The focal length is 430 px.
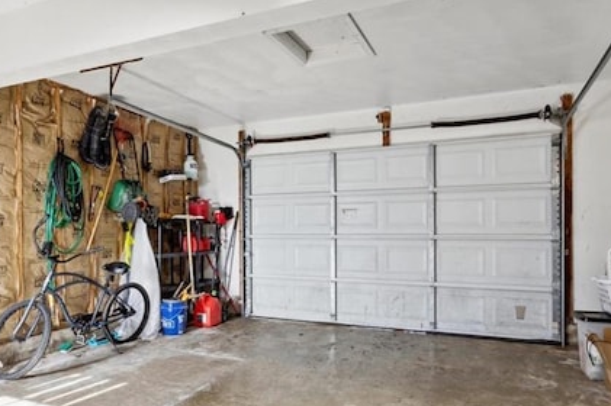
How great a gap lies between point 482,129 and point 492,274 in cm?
164

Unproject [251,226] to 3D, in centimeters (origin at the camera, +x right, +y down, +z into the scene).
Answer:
(-77, 35, 605)

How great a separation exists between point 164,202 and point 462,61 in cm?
393

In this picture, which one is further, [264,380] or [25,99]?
[25,99]

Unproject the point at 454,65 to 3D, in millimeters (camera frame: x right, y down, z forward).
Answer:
(1377, -1260, 4214)

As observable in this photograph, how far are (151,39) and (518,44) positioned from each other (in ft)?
9.64

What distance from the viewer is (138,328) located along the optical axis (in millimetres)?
4568

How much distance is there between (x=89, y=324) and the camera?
3936 mm

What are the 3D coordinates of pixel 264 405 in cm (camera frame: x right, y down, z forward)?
(-29, 142, 289)

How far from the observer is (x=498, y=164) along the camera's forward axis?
5006 mm

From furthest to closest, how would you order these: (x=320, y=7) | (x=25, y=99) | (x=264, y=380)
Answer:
1. (x=25, y=99)
2. (x=264, y=380)
3. (x=320, y=7)

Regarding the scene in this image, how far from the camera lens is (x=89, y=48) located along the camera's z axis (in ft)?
8.80

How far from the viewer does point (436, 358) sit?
13.3 feet

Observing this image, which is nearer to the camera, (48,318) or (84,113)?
(48,318)

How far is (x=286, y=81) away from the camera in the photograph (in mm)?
4530

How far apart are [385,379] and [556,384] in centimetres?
130

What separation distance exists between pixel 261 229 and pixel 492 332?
3.13m

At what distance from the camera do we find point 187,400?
2.93 m

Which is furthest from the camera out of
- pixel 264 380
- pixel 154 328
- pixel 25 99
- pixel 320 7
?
pixel 154 328

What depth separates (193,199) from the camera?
19.9 feet

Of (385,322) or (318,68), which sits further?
(385,322)

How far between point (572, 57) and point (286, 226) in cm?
356

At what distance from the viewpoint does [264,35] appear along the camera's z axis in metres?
3.43
